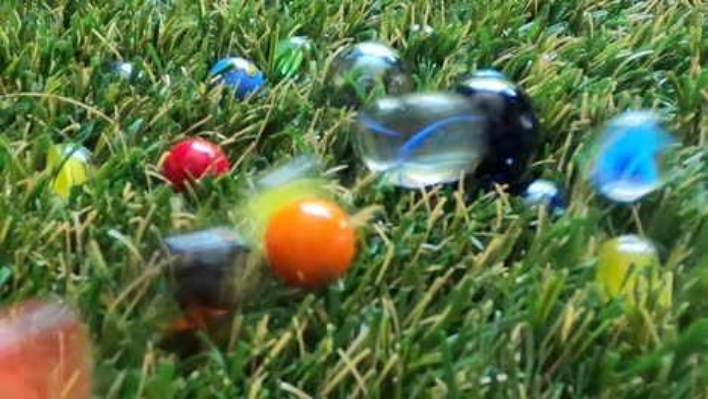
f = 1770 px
**Question:** How wide is the yellow marble at pixel x=633, y=271 from the gripper's point of view? In inches, please.
**Answer:** 0.7 in

**Question:** How far does the camera sit from the blue marble at pixel x=631, y=157?
a. 6.2 in
b. 9.4 in
c. 14.4 in
**Answer:** c

**Question:** Could you tell me whether the blue marble at pixel x=631, y=157 would fit into a gap 1 in wide?
a. No
b. Yes
**Answer:** b

**Question:** Give an estimate of the overall length of the blurred marble at pixel x=503, y=124. In inches, please.
**Answer:** 1.0 in

